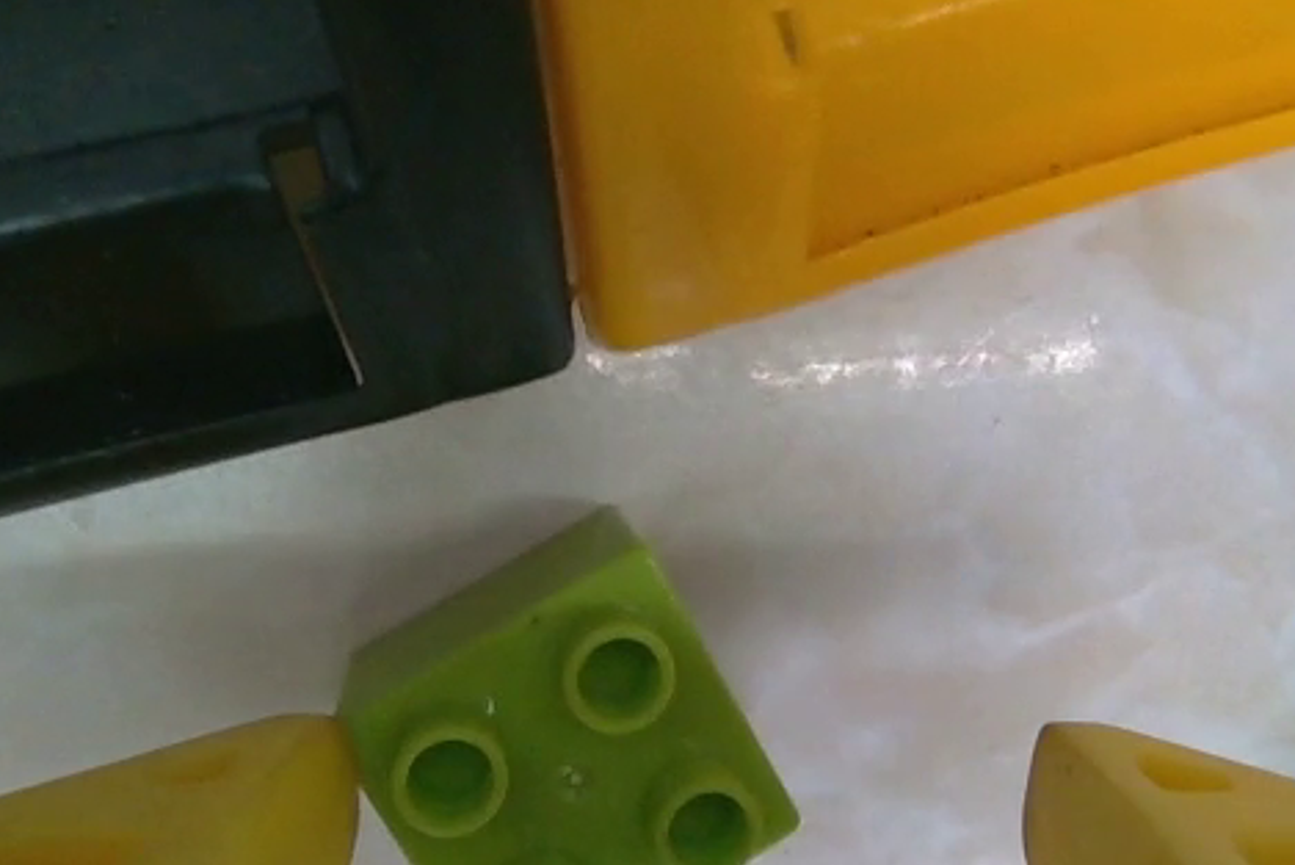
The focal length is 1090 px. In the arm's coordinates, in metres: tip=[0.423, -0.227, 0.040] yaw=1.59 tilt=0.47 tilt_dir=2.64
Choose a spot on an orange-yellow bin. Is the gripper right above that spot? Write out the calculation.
Orange-yellow bin: at (669, 120)
Going straight down, the gripper lands at: (673, 752)
Error right in the image ≈ -0.009 m
Error up in the image ≈ 0.050 m
Image right, in the arm's axes = (cos(yaw), sin(yaw)) = (cos(1.59), sin(1.59)) = (-0.019, 1.000)
Image up, in the arm's axes = (-sin(yaw), cos(yaw)) = (-1.000, -0.019)
Move = error right × image right + error up × image up = -0.009 × (-0.019, 1.000) + 0.050 × (-1.000, -0.019) = (-0.050, -0.010) m
Goal = tip + move = (0.423, -0.227) + (-0.050, -0.010) = (0.373, -0.237) m
Distance to move = √((-0.050)² + (-0.010)²) = 0.051 m
Lined up (within 0.02 m)? 0.051 ≥ 0.02, so no
